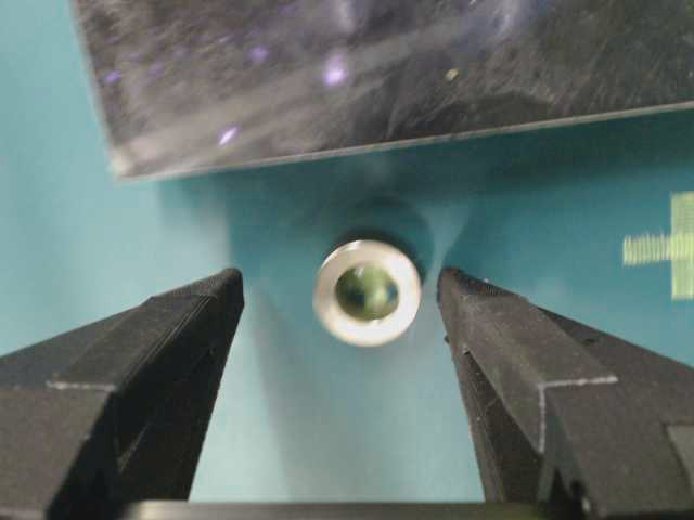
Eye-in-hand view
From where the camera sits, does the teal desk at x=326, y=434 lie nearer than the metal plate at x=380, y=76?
no
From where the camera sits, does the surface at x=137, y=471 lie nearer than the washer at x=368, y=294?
yes
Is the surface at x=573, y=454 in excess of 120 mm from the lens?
no
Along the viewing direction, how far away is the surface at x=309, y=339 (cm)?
The camera is 17.5 cm from the surface at x=309, y=339.
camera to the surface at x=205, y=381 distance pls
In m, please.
I'd estimate 0.132 m.
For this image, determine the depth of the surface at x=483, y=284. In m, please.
It's 0.136 m away.
